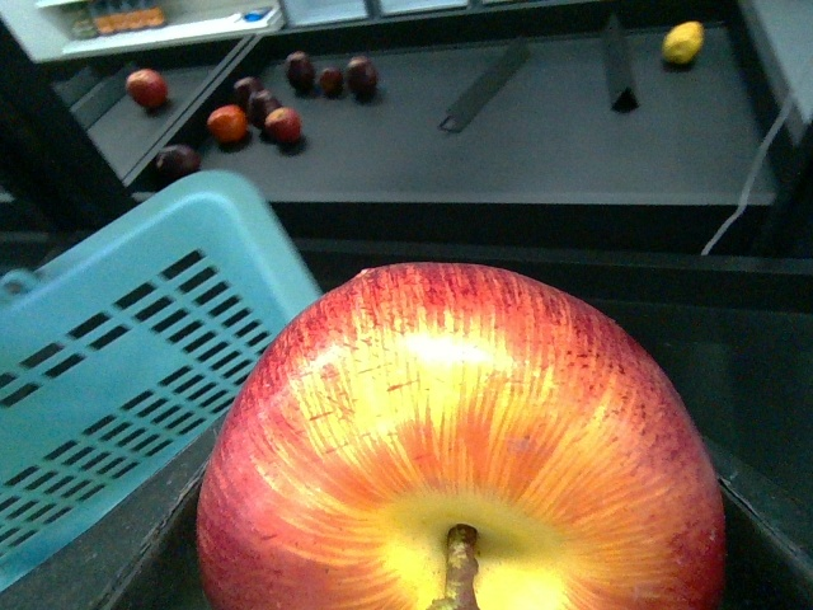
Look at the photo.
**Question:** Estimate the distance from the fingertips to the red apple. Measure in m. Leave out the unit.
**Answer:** 0.043

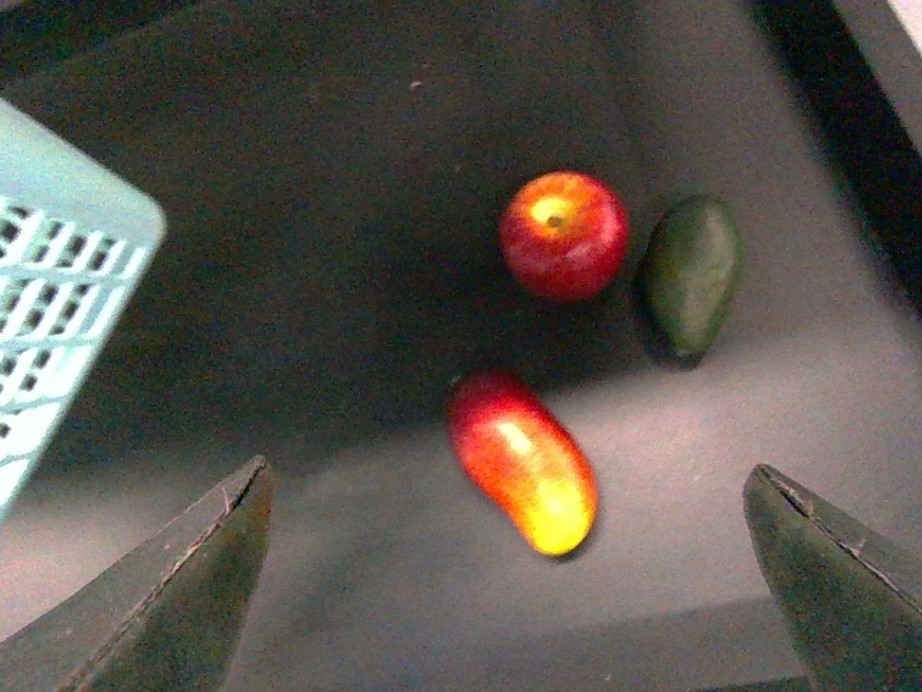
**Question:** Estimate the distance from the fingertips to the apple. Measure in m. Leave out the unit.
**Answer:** 0.267

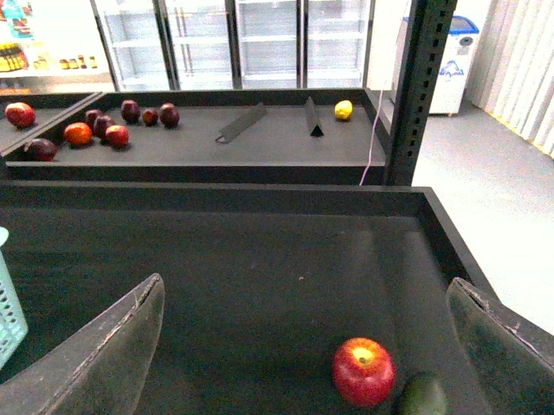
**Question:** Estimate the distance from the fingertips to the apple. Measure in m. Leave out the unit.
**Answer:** 0.389

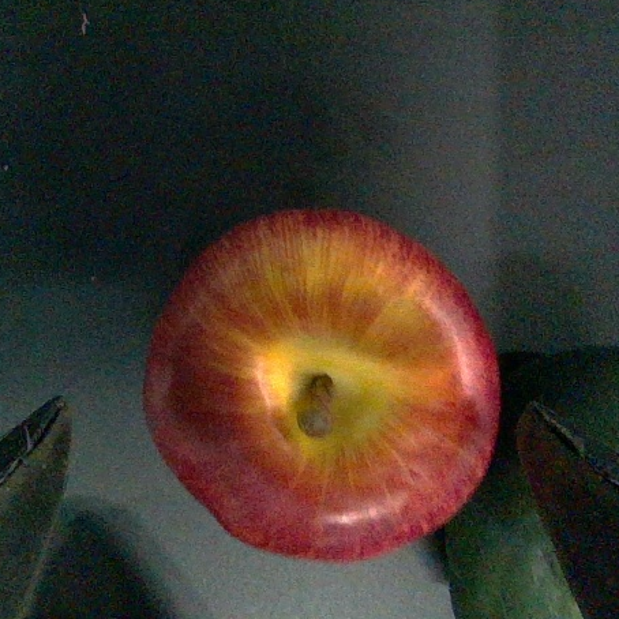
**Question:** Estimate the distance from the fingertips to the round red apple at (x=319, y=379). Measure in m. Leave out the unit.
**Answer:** 0.009

